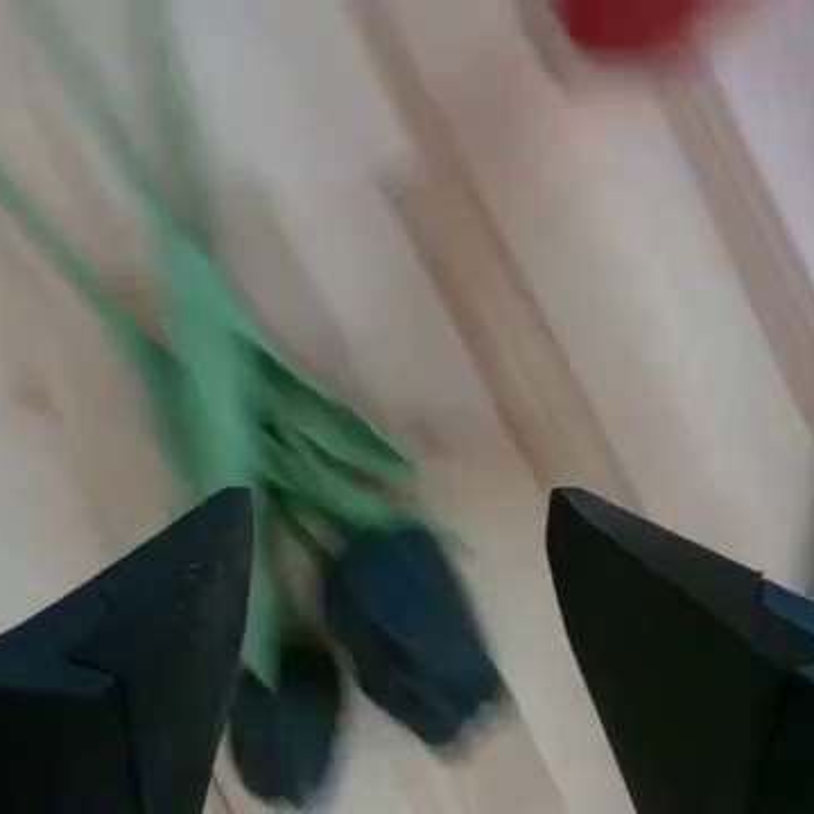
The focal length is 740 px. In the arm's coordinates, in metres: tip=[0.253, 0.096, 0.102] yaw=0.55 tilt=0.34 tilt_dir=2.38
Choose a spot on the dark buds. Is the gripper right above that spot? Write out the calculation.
Dark buds: pixel (387, 645)
Spot straight below the gripper: (419, 452)
Gap right in the picture ≈ -0.008 m
Gap up in the picture ≈ -0.048 m
Picture right, in the arm's axes = (cos(yaw), sin(yaw)) = (cos(0.55), sin(0.55)) = (0.853, 0.523)
Picture up, in the arm's axes = (-sin(yaw), cos(yaw)) = (-0.523, 0.853)
Move = gap right · picture right + gap up · picture up = -0.008 · (0.853, 0.523) + (-0.048) · (-0.523, 0.853) = (0.018, -0.045) m
Target = tip + move = (0.253, 0.096) + (0.018, -0.045) = (0.271, 0.051) m
Length of the move = √(0.018² + (-0.045)²) = 0.048 m
Lined up (within 0.02 m)? 0.048 ≥ 0.02, so no
